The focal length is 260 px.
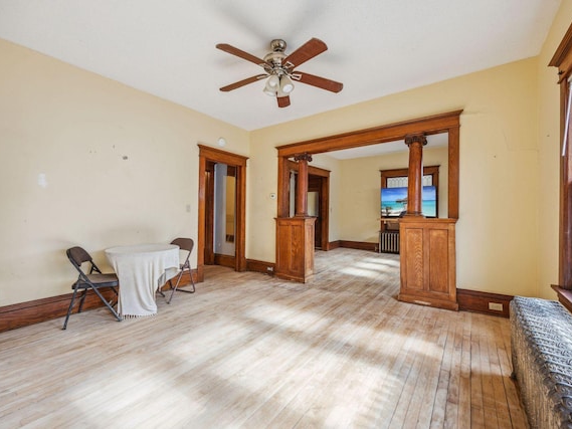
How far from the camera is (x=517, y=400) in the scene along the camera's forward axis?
1.62 m

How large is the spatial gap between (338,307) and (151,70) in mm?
3701

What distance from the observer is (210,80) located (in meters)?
3.46

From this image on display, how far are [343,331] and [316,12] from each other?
2.93 meters

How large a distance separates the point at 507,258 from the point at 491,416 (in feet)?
6.76

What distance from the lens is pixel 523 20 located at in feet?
7.44

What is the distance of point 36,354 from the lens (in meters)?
2.26

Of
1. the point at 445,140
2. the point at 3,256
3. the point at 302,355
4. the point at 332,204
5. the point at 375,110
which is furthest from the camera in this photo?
the point at 332,204

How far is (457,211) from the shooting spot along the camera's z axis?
10.5 ft

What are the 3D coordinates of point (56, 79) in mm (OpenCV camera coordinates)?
(-2561, -1508, 3052)

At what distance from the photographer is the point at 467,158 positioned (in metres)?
3.15

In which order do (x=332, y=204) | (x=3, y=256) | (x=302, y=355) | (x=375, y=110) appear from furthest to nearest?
(x=332, y=204)
(x=375, y=110)
(x=3, y=256)
(x=302, y=355)

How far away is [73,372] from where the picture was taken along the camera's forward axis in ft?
6.55

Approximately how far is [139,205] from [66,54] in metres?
1.84

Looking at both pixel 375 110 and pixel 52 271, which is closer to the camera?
pixel 52 271

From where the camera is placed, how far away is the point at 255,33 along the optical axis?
250cm

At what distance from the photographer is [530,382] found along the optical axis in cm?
128

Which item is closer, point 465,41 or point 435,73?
point 465,41

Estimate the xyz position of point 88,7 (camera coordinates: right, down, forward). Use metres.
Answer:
(-1.65, -1.74, 2.28)

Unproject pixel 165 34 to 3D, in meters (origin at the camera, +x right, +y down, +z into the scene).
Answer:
(-1.15, -1.73, 2.58)

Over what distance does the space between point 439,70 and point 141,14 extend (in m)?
3.19

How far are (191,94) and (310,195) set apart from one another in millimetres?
5514

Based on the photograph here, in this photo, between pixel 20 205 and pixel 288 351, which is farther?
pixel 20 205
